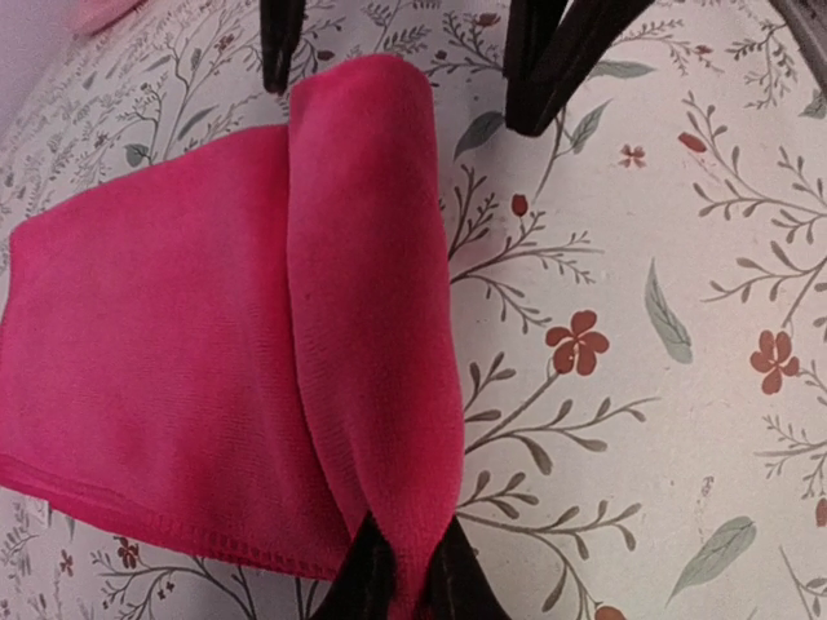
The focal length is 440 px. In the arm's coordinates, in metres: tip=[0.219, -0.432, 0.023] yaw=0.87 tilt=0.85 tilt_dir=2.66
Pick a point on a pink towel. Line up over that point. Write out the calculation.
Pink towel: pixel (228, 364)
Where the gripper would land: (411, 526)
Error right in the image ≈ -0.060 m
Error up in the image ≈ 0.043 m
Image right, in the arm's axes = (cos(yaw), sin(yaw)) = (cos(0.87), sin(0.87)) = (0.645, 0.764)
Image up, in the arm's axes = (-sin(yaw), cos(yaw)) = (-0.764, 0.645)
Move = error right × image right + error up × image up = -0.060 × (0.645, 0.764) + 0.043 × (-0.764, 0.645) = (-0.072, -0.018) m
Goal = tip + move = (0.219, -0.432) + (-0.072, -0.018) = (0.147, -0.450) m
Length of the move = √((-0.072)² + (-0.018)²) = 0.074 m
Lined up before the move (within 0.02 m)? 0.074 ≥ 0.02, so no
